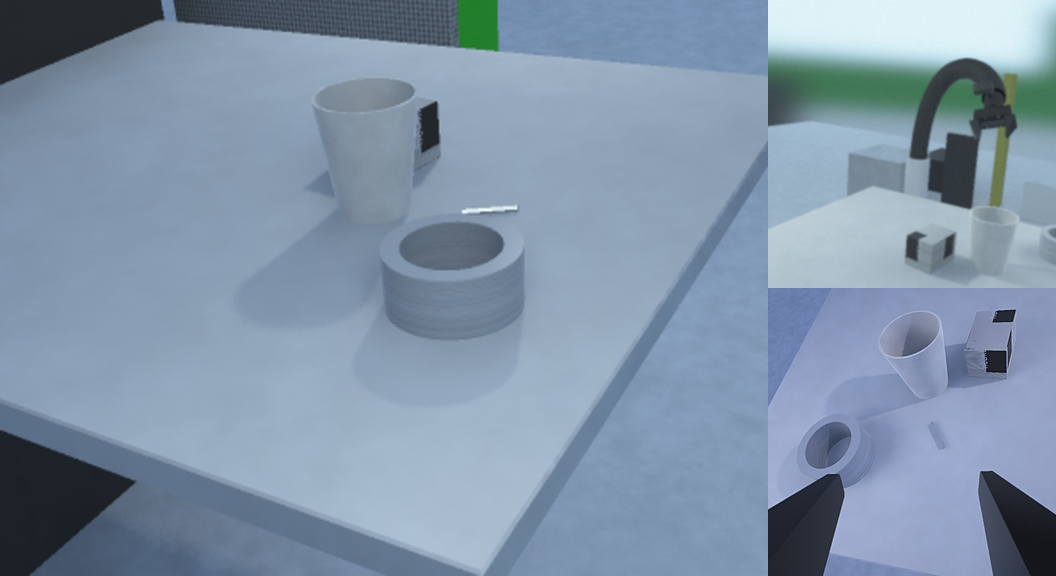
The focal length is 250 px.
Question: Any idea how far the box at (991, 344) is from the cup at (911, 340)? Report lengths in centimetres.
Answer: About 12.3 centimeters

Question: How much distance separates the camera from the cup at (911, 340)? Report lengths in centimetres.
Answer: About 38.7 centimeters

Question: Tell me the distance from the camera to point (1053, 296). Report lengths in centimetres.
Answer: About 42.4 centimeters

Question: what depth is the box at (991, 344) at
Report lengths in centimetres.
Answer: About 34.0 centimeters

